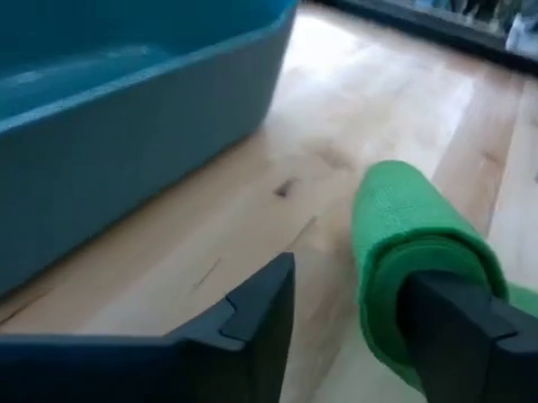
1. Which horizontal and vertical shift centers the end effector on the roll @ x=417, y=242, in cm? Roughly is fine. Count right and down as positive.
(2, -1)
